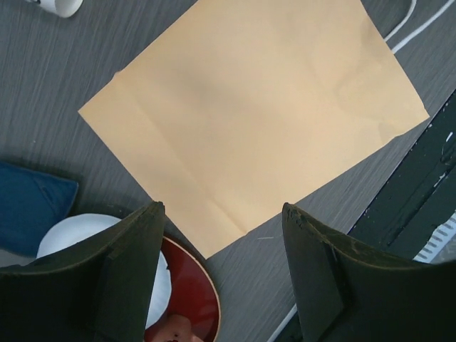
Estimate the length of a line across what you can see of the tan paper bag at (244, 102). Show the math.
True span ≈ 26.6 cm
Edge pixels: (133, 175), (371, 21)
Span in pixels = √((371 − 133)² + (175 − 21)²) = 283 px
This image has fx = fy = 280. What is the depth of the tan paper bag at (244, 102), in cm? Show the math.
Distance = focal length × true span ÷ span in pixels = 280 × 26.6 ÷ 283 = 26.3 cm
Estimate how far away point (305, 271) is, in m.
0.105
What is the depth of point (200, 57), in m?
0.255
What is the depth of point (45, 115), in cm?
39.8
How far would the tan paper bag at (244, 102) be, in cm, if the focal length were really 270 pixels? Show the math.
Distance = focal length × true span ÷ span in pixels = 270 × 26.6 ÷ 283 = 25.4 cm
